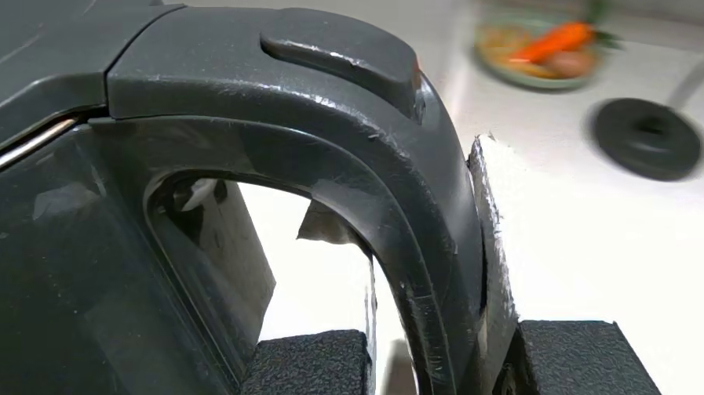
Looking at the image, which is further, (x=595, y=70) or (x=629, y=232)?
(x=595, y=70)

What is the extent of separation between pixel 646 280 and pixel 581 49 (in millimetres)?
372

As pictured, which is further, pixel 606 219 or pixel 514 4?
pixel 514 4

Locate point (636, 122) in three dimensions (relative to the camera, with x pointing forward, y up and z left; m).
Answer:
(0.612, 0.092, -0.350)

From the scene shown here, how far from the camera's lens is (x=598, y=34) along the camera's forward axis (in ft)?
2.409

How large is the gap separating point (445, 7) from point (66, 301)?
0.364 m

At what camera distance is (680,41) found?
2.497 feet

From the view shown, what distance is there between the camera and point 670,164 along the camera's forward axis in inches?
22.68

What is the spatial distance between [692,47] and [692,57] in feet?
0.068

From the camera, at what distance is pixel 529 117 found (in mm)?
647

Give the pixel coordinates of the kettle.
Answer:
(27, 225)

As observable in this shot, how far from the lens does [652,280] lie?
487 mm

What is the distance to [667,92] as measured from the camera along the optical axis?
2.276 feet

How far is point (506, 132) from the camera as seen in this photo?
24.67 inches

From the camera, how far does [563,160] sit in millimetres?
597

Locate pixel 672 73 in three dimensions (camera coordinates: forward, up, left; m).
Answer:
(0.723, 0.182, -0.469)

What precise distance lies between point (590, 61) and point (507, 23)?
0.142m
